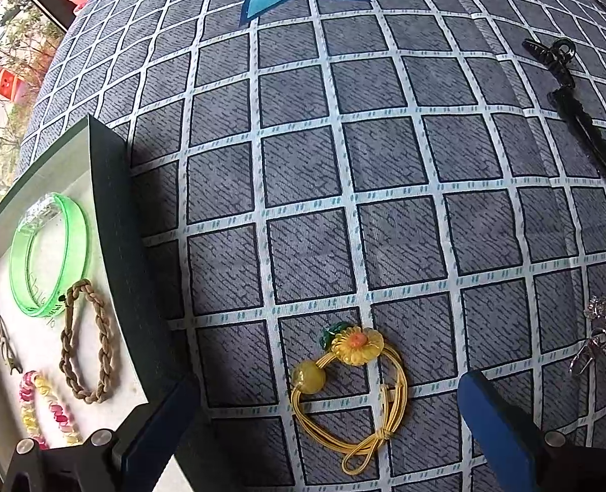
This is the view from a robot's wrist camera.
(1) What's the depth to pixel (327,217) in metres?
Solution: approx. 0.134 m
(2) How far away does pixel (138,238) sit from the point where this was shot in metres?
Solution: approx. 0.143 m
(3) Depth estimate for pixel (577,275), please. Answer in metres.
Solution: approx. 0.112 m
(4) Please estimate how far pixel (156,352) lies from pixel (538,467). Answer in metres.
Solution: approx. 0.138 m
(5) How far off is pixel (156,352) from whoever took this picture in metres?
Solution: approx. 0.116 m
